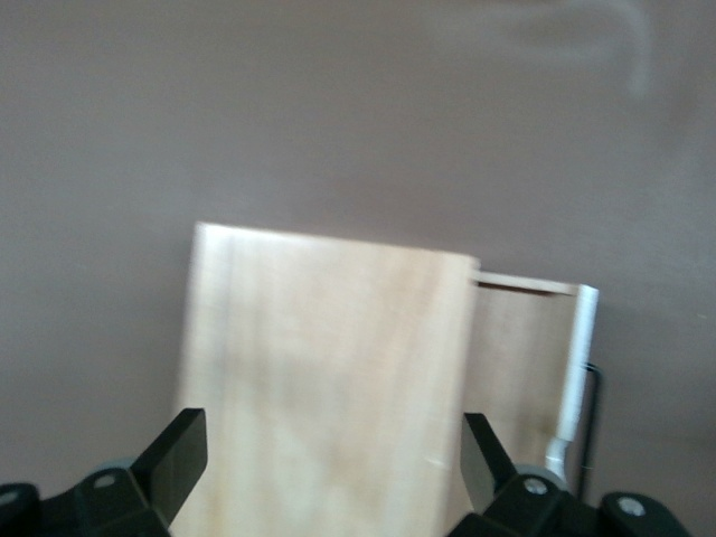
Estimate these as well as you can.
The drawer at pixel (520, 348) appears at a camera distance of 57.3 cm.
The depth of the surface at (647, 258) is 54.9 cm.
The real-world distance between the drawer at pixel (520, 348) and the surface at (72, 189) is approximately 70.2 cm.
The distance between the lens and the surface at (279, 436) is 39.8 cm.
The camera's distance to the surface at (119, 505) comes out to 9.7 cm.
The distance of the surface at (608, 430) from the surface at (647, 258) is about 22.6 cm.
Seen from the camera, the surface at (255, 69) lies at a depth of 62.0 cm.
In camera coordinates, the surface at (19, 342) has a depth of 67.7 cm.
